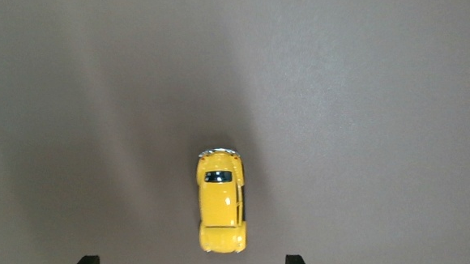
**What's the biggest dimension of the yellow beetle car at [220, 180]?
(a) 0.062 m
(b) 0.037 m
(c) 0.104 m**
c

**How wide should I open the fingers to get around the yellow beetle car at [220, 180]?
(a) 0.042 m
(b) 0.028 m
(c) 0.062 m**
a

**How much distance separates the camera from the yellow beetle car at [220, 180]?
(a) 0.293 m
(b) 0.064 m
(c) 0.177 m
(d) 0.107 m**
a

